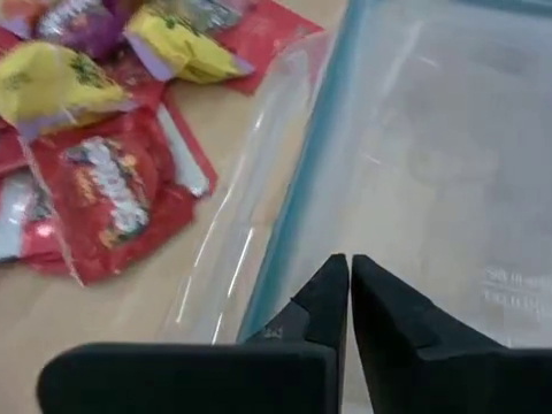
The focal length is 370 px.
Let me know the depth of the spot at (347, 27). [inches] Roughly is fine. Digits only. 10
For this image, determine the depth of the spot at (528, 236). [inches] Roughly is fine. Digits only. 7
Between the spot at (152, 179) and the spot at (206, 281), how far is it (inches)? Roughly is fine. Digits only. 2
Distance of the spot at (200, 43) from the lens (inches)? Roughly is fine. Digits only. 9
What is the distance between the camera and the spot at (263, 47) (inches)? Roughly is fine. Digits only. 10
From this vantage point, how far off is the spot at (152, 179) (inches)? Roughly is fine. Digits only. 8
